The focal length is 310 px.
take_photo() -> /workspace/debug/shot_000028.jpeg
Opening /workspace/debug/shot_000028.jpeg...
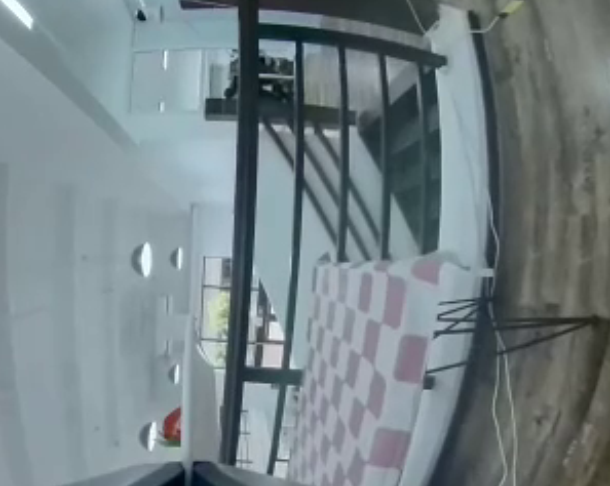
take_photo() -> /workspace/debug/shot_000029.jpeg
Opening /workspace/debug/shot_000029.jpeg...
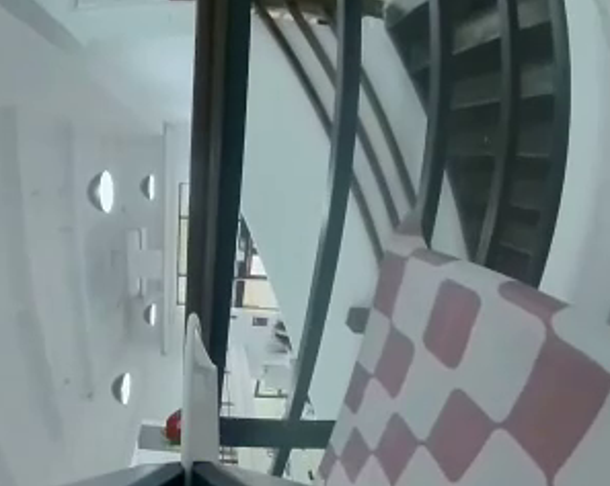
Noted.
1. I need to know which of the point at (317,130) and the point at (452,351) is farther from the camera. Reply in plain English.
Depth comparison of the point at (317,130) and the point at (452,351): the farther is the point at (317,130).
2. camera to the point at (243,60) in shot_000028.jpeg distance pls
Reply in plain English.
In camera coordinates, the point at (243,60) in shot_000028.jpeg has a depth of 1.28 metres.
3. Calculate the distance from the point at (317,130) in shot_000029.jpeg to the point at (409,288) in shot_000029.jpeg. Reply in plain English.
distance from the point at (317,130) in shot_000029.jpeg to the point at (409,288) in shot_000029.jpeg is roughly 1.80 metres
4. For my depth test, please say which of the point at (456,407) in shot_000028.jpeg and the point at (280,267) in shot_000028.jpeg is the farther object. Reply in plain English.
Between the point at (456,407) in shot_000028.jpeg and the point at (280,267) in shot_000028.jpeg, the object deeper in the scene is the point at (280,267) in shot_000028.jpeg.
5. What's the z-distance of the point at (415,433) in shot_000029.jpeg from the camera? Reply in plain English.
The picture puts the point at (415,433) in shot_000029.jpeg at a depth of 0.36 metres.
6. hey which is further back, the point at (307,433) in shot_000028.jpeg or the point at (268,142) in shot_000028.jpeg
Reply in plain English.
Comparing the point at (268,142) in shot_000028.jpeg and the point at (307,433) in shot_000028.jpeg, the more distant object is the point at (268,142) in shot_000028.jpeg.
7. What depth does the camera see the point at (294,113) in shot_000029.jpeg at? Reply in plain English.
Seen from the camera, the point at (294,113) in shot_000029.jpeg lies at a depth of 2.02 metres.
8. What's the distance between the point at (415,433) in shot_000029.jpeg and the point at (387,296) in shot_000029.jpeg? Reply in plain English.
Measured point to point, the point at (415,433) in shot_000029.jpeg and the point at (387,296) in shot_000029.jpeg are 0.20 metres apart.
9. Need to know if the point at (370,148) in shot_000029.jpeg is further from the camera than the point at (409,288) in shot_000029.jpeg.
yes
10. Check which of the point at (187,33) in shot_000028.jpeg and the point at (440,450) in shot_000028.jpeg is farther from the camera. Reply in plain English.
When the point at (187,33) in shot_000028.jpeg and the point at (440,450) in shot_000028.jpeg are compared by camera distance, the farther is the point at (187,33) in shot_000028.jpeg.
